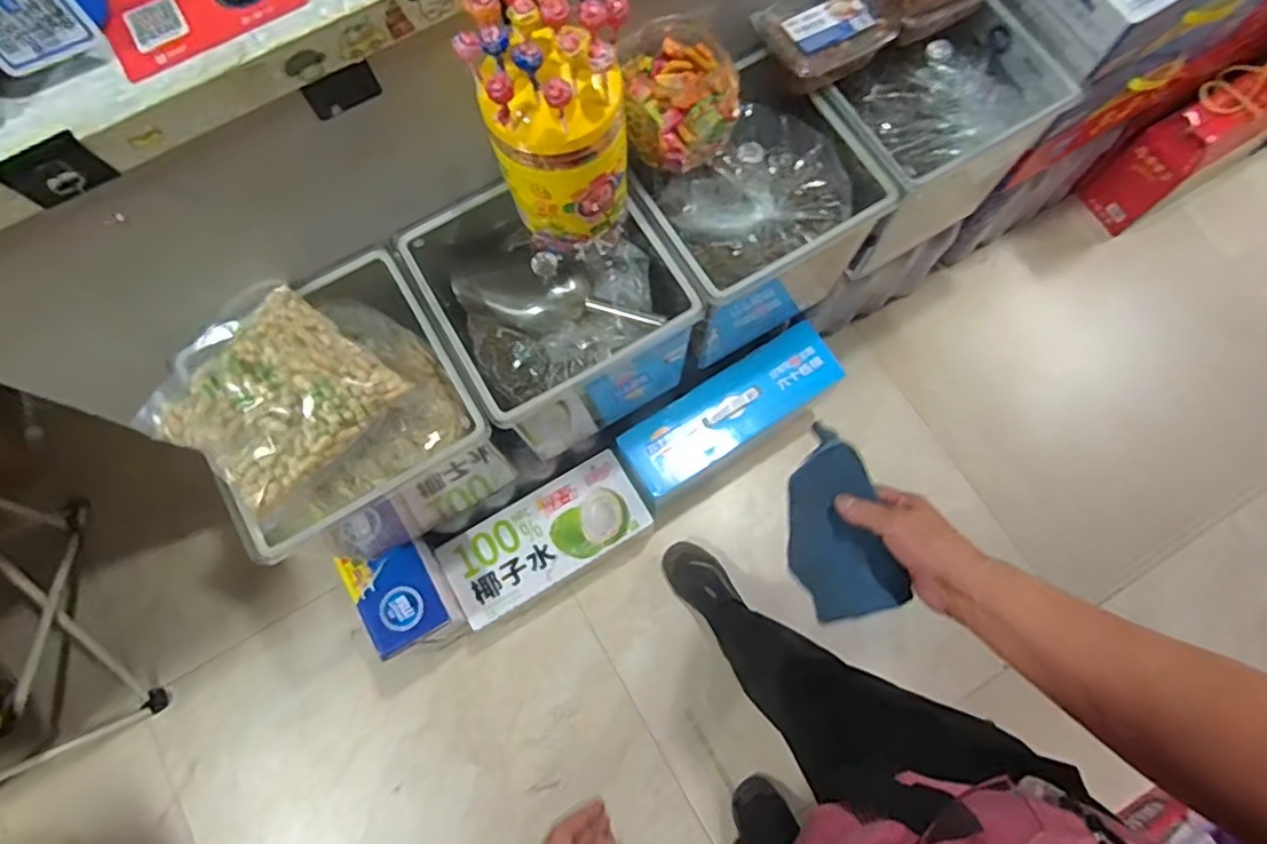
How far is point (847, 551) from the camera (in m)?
0.585
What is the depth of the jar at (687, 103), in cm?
80.8
